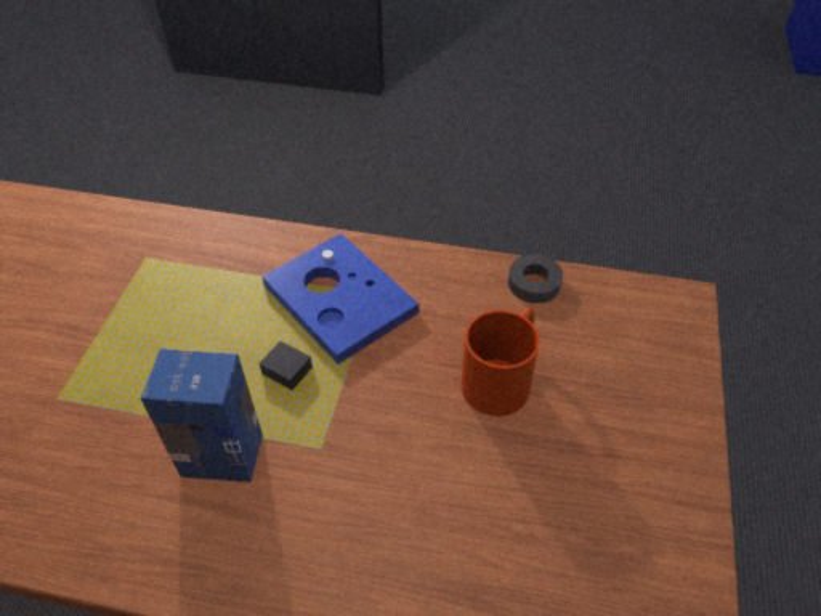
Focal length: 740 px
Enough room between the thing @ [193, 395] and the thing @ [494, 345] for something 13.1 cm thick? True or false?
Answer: True
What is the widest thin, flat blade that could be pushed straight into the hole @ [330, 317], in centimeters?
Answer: 3.1
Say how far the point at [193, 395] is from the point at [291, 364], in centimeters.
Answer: 18.5
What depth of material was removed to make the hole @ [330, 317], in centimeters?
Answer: 0.8
